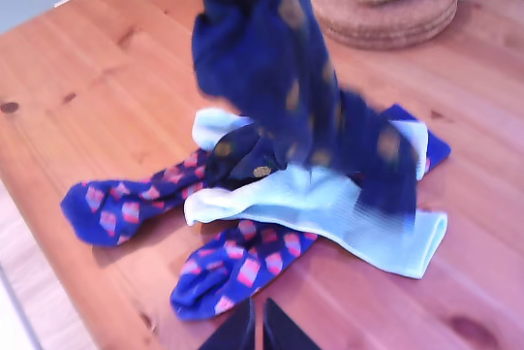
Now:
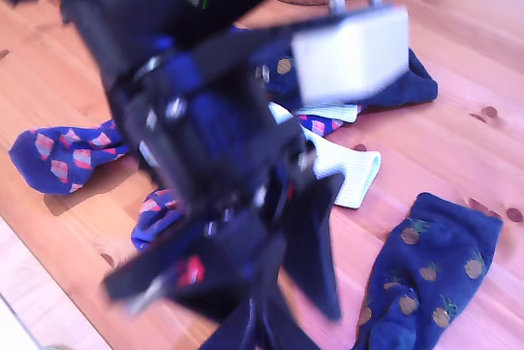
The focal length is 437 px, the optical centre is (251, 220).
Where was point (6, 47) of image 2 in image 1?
[74, 90]
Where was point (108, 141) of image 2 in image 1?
[158, 195]
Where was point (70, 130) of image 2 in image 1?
[120, 183]
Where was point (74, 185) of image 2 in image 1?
[121, 238]
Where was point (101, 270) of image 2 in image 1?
[138, 332]
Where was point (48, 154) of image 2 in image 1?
[98, 207]
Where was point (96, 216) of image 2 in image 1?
[139, 271]
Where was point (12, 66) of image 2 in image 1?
[77, 110]
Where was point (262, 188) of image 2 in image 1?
hidden
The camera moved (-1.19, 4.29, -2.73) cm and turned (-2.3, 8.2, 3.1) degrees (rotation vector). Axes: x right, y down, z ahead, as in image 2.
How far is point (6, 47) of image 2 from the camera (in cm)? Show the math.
Same point in image 1: (74, 90)
Lens distortion: small
Corrected for the turn = (74, 90) rotated by (2.3, -8.2, -3.1) degrees = (-15, 73)
Disparity in y = 73 - 47 = 26 px
Pixels from centre = 73 - 220 = -147 px
Depth = (focal length × move down - pixels from centre × move ahead) / disparity = (437 × 4.29 - (-147) × (-2.73)) / 26 = (1874.73 - 401.31) / 26 = 1473.42 / 26 = 56.7 cm
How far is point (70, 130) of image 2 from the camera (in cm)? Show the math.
Same point in image 1: (120, 183)
Lens distortion: small
Corrected for the turn = (120, 183) rotated by (2.3, -8.2, -3.1) degrees = (45, 172)
Disparity in y = 172 - 130 = 42 px
Pixels from centre = 172 - 220 = -48 px
Depth = (focal length × move down - pixels from centre × move ahead) / disparity = (437 × 4.29 - (-48) × (-2.73)) / 42 = (1874.73 - 131.04) / 42 = 1743.69 / 42 = 41.5 cm
